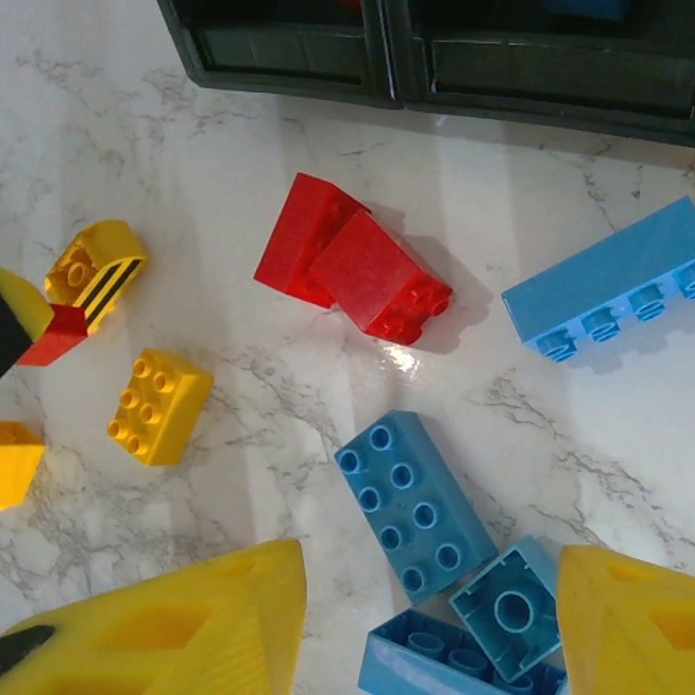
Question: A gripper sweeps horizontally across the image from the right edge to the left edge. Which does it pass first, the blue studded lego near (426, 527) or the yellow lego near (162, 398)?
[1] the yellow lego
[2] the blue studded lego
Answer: [2]

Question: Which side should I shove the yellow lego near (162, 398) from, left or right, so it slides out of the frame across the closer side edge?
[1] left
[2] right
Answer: [2]

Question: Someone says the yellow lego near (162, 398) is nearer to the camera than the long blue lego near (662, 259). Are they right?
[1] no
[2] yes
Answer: [1]

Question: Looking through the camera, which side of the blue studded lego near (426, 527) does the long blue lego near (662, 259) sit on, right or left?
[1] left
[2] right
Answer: [2]

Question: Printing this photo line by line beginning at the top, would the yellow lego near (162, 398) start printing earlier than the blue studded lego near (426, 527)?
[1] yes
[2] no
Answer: [1]

